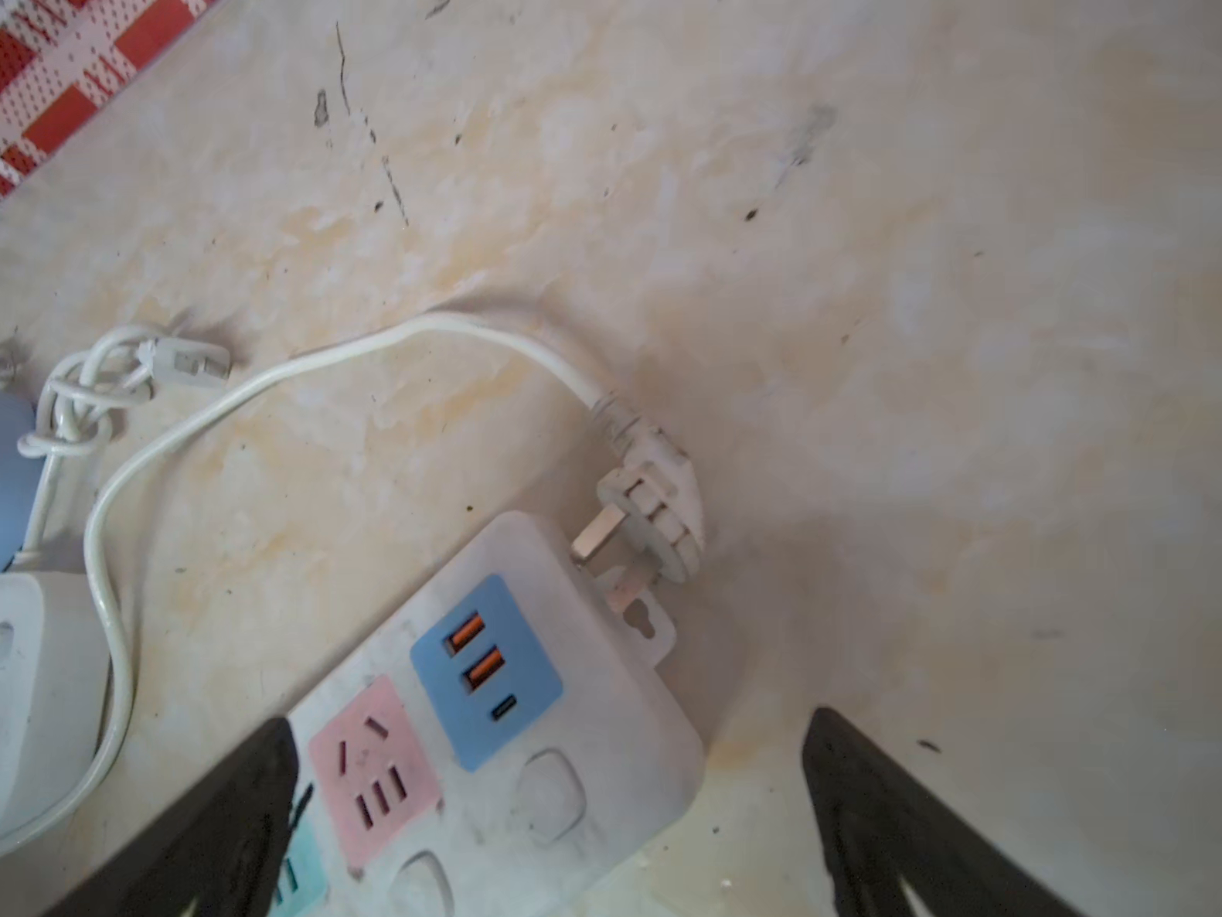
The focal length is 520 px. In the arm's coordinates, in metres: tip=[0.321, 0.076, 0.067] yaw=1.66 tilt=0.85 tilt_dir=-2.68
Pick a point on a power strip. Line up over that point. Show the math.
Power strip: pixel (506, 751)
Going straight down, the gripper lands at: (593, 719)
Offset right in the picture ≈ -0.024 m
Offset up in the picture ≈ -0.008 m
Picture right, in the arm's axes = (cos(yaw), sin(yaw)) = (cos(1.66), sin(1.66)) = (-0.089, 0.996)
Picture up, in the arm's axes = (-sin(yaw), cos(yaw)) = (-0.996, -0.089)
Move = offset right × picture right + offset up × picture up = -0.024 × (-0.089, 0.996) + (-0.008) × (-0.996, -0.089) = (0.010, -0.023) m
Goal = tip + move = (0.321, 0.076) + (0.010, -0.023) = (0.331, 0.053) m
Distance to move = √(0.010² + (-0.023)²) = 0.025 m
Lined up before moving (within 0.02 m)? 0.025 ≥ 0.02, so no
